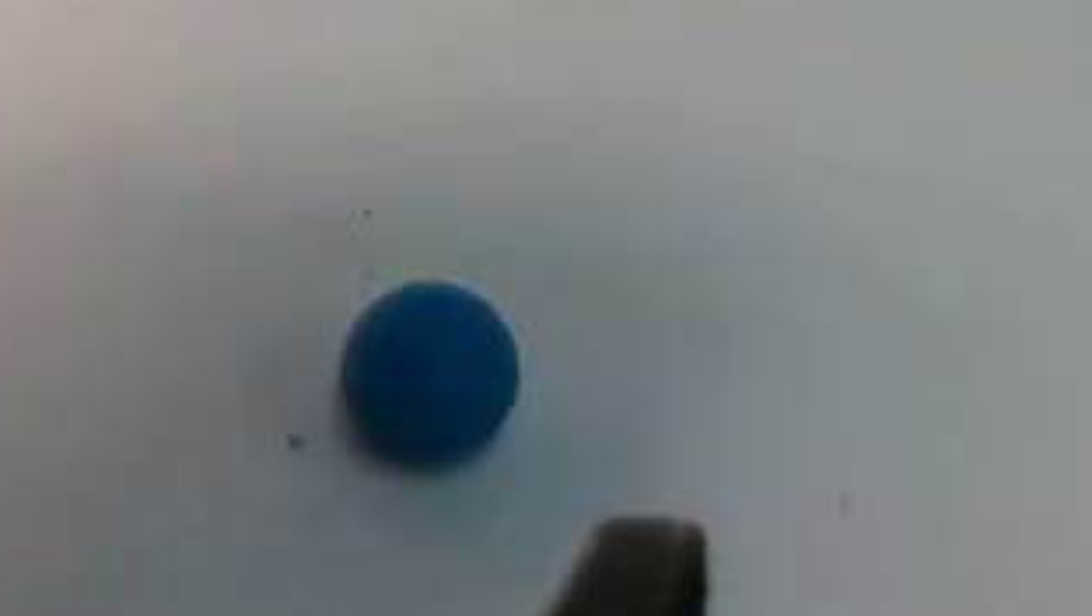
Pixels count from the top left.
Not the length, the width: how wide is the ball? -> About 44mm.
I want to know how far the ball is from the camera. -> About 511mm.
